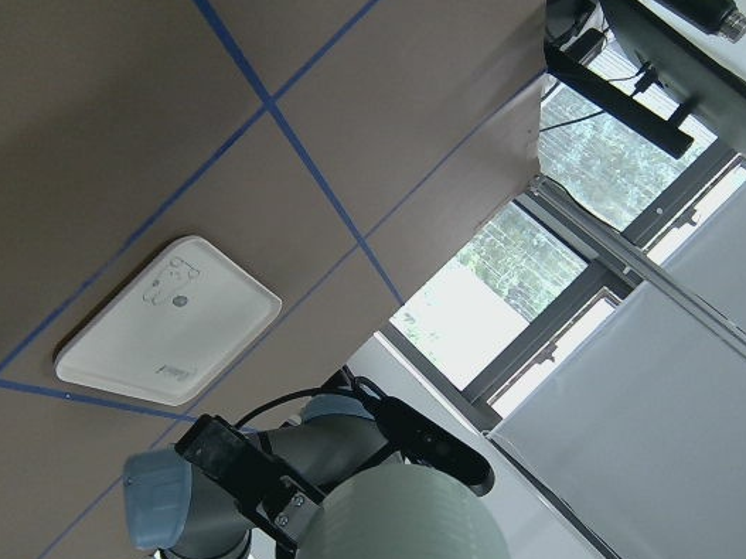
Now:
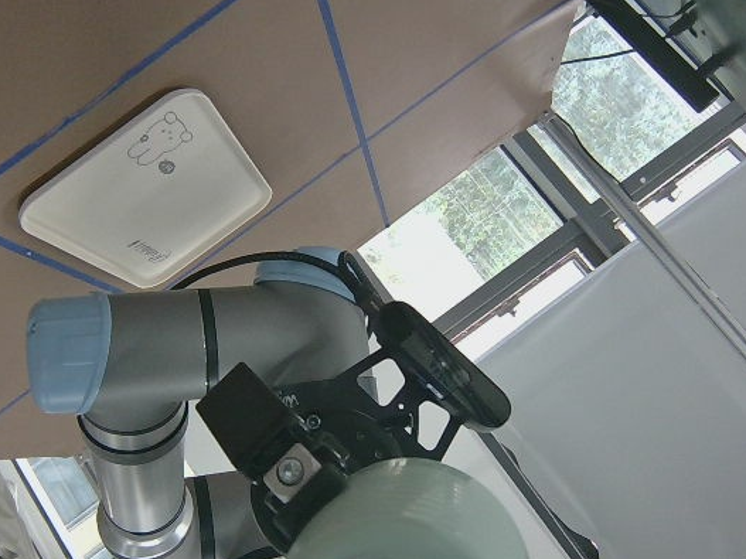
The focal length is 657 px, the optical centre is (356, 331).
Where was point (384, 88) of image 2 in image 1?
[369, 193]
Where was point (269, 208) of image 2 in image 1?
[283, 314]
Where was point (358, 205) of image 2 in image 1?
[369, 293]
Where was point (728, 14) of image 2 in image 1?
[679, 72]
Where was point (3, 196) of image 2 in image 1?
[38, 354]
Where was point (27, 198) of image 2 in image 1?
[60, 352]
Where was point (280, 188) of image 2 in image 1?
[290, 296]
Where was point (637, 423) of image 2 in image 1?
[696, 455]
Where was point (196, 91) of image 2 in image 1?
[195, 237]
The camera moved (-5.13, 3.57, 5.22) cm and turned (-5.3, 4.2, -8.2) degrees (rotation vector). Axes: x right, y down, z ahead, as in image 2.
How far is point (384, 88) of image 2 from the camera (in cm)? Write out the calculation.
Same point in image 1: (369, 193)
Lens distortion: small
Corrected for the turn = (369, 193) rotated by (5.3, -4.2, 8.2) degrees = (345, 128)
Disparity in y = 128 - 88 = 40 px
Pixels from centre = 128 - 331 = -203 px
Depth = (focal length · move down - pixels from centre · move ahead) / disparity = (657 · 3.57 - (-203) · 5.22) / 40 = (2345.49 - (-1059.66)) / 40 = 3405.15 / 40 = 85.1 cm
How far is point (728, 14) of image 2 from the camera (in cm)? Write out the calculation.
Same point in image 1: (679, 72)
Lens distortion: small
Corrected for the turn = (679, 72) rotated by (5.3, -4.2, 8.2) degrees = (670, 56)
Disparity in x = 670 - 728 = -58 px
Pixels from centre = 670 - 356 = 314 px
Depth = (focal length · move right - pixels from centre · move ahead) / disparity = (657 · (-5.13) - 314 · 5.22) / (-58) = (-3370.41 - 1639.08) / (-58) = -5009.49 / (-58) = 86.4 cm
